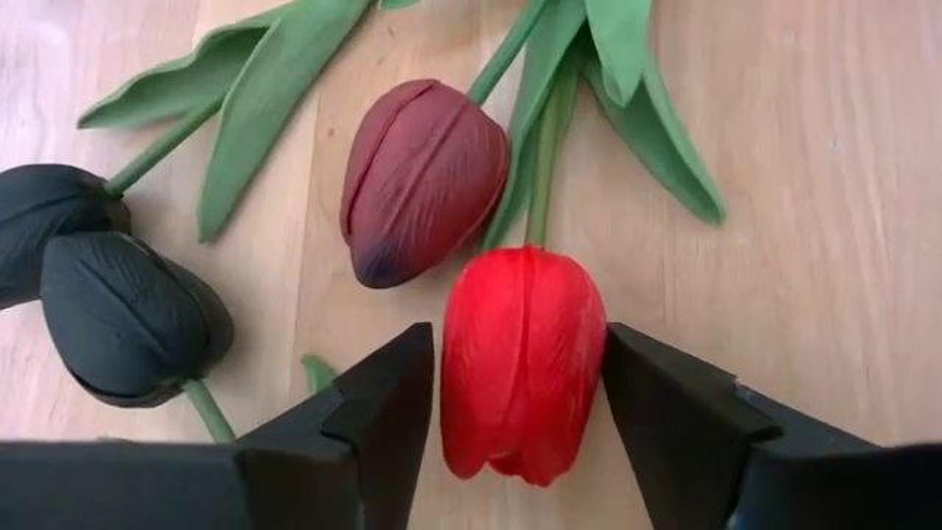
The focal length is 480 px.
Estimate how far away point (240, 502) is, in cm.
3.5
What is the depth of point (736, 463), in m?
0.060
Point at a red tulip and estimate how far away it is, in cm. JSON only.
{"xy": [524, 317], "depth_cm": 9.0}
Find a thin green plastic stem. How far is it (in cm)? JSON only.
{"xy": [192, 122], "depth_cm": 14.0}
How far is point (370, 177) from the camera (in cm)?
10.6
